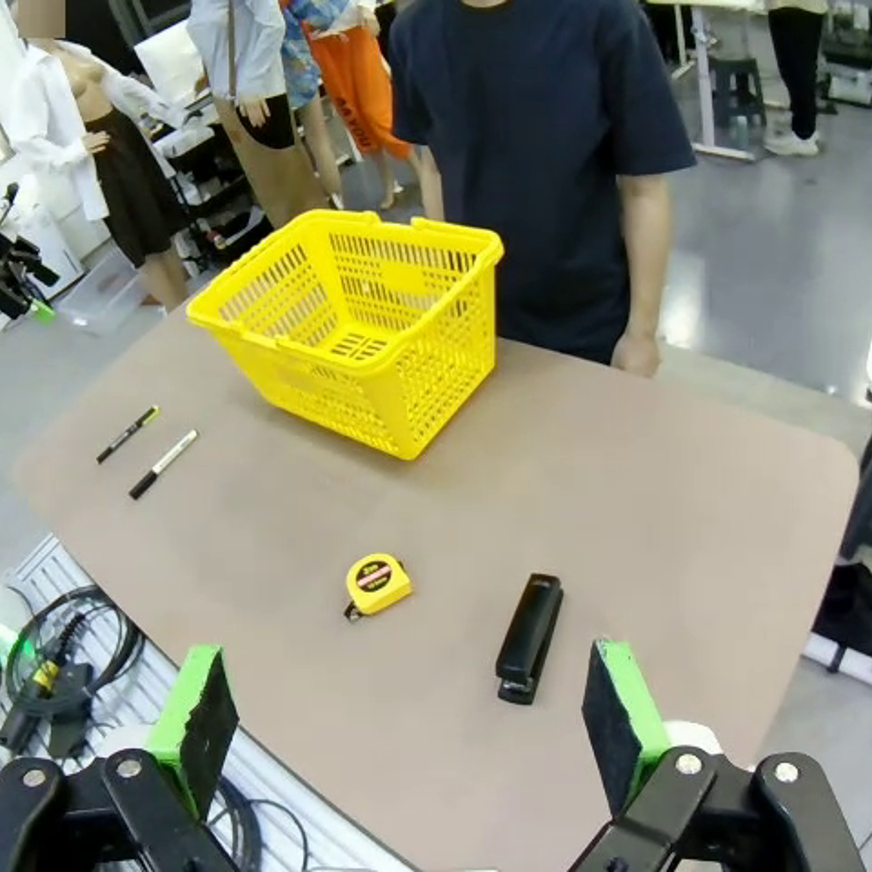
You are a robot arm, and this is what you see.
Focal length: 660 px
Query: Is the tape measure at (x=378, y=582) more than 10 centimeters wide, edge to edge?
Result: No.
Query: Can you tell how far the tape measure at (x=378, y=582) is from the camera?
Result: 26.2 inches.
